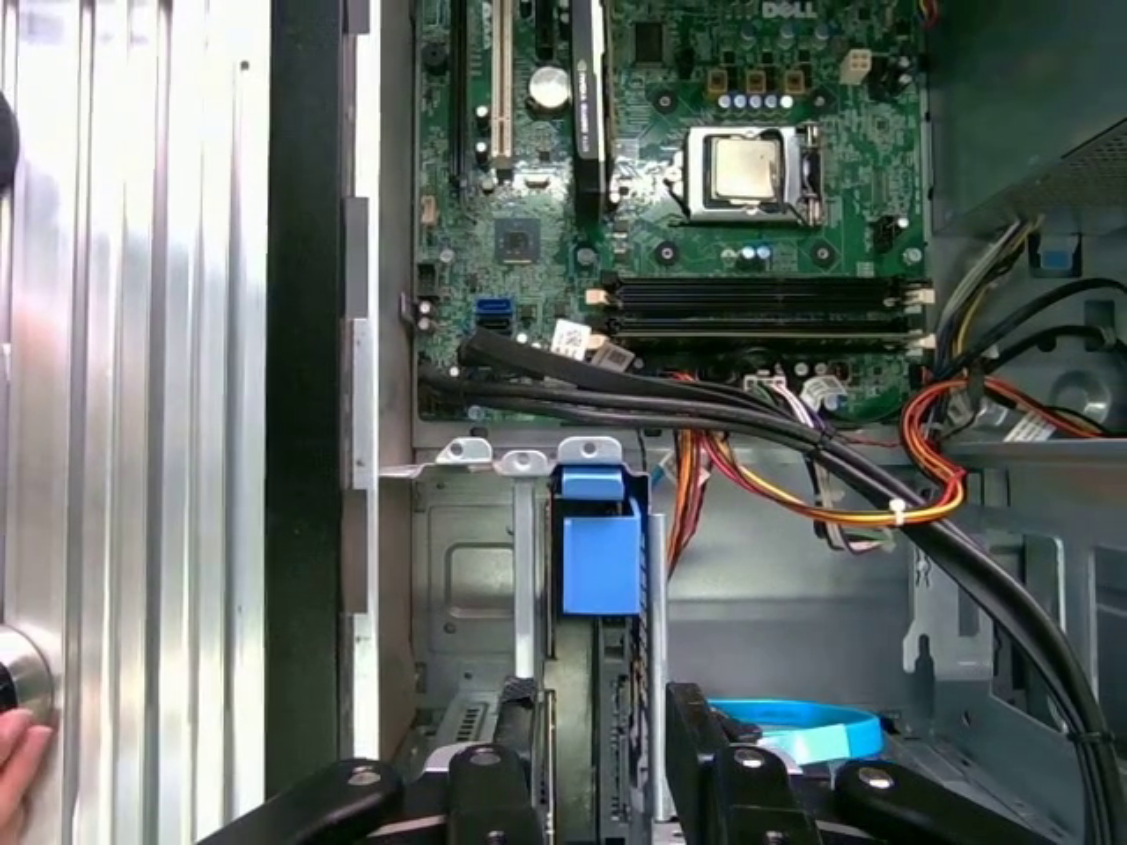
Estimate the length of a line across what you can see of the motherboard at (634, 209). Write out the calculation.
Real size ≈ 24.5 cm
Edges: (416, 209), (923, 209)
Size in pixels = 923 - 416 = 507 px
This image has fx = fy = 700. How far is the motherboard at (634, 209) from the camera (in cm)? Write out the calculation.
Distance from the camera = focal length · real size / size in pixels = 700 · 24.5 / 507 = 33.8 cm
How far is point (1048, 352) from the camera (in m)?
0.34
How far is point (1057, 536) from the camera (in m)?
0.25
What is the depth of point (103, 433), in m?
0.35
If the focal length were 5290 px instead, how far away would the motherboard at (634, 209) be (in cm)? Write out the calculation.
Distance from the camera = focal length · real size / size in pixels = 5290 · 24.5 / 507 = 255.6 cm
